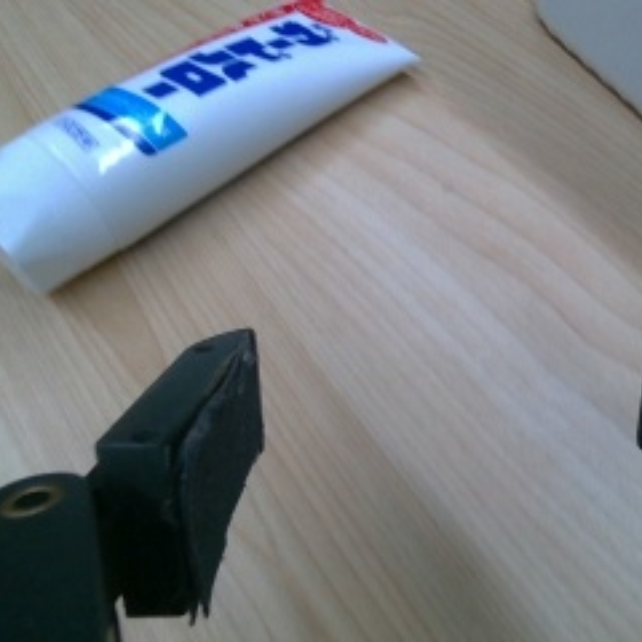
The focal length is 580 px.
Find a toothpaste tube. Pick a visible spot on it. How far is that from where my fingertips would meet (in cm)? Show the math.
Where the fingertips would meet: at (449, 354), depth ≈ 11.2 cm
Toothpaste tube: at (105, 169), depth ≈ 16.0 cm
Forward = object depth − fingertip depth = 16.0 − 11.2 = 4.8 cm
Right of the fingertips ≈ -9.1 cm
Down from the fingertips ≈ -4.8 cm
Distance = √(forward² + right² + down²) = √(4.8² + (-9.1)² + (-4.8)²) = 11.4 cm
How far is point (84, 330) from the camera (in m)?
0.172
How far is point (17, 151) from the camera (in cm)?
15.6
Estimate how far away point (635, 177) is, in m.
0.207
